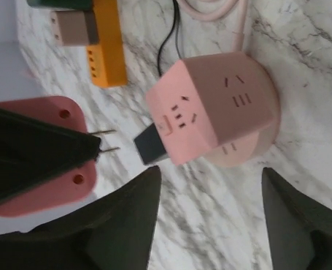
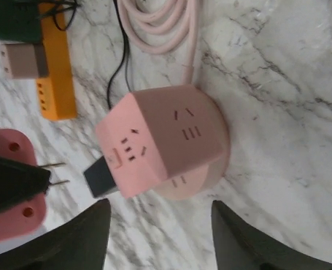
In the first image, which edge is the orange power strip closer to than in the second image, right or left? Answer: right
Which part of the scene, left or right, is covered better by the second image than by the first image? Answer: right
